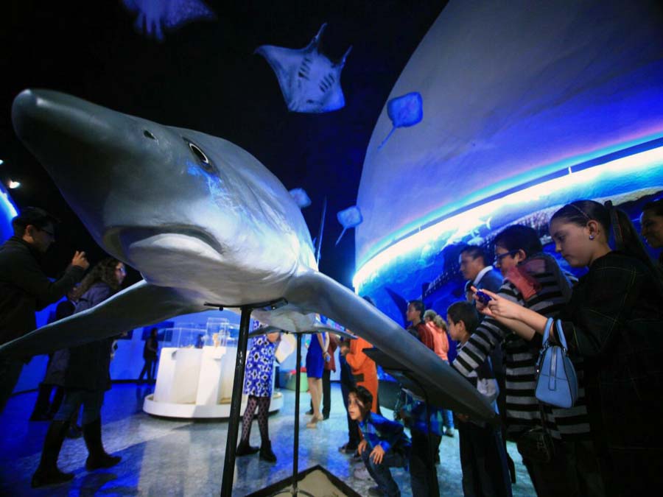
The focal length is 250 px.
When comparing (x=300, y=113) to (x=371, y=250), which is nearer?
(x=300, y=113)

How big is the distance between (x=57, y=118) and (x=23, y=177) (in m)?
6.56

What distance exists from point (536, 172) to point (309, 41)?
17.8 feet

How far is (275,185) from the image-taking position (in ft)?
4.37

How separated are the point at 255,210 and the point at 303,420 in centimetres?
504

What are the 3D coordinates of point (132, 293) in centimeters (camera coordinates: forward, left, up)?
(113, 89, -20)

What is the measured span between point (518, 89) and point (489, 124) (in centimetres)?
79

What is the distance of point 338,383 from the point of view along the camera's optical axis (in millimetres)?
11680

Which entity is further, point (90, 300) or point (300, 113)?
point (300, 113)

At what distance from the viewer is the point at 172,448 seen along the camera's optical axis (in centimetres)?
304

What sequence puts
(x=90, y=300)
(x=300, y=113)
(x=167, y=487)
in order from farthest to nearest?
(x=300, y=113) > (x=90, y=300) > (x=167, y=487)

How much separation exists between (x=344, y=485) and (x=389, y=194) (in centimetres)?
799

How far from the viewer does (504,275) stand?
1.53 meters

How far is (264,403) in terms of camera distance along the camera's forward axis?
3100 mm

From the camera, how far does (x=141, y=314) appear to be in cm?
129

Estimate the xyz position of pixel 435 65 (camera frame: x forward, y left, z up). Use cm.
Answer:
(564, -230, 408)

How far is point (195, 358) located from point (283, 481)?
3.55 meters

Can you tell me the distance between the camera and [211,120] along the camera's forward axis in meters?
4.06

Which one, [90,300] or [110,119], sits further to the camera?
[90,300]

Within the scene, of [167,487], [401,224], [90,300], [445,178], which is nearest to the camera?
[167,487]

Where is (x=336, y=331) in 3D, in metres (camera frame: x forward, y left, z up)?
(2.54, -0.05, -0.84)

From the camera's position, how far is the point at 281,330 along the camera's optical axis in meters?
2.71

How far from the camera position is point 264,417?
9.75 feet
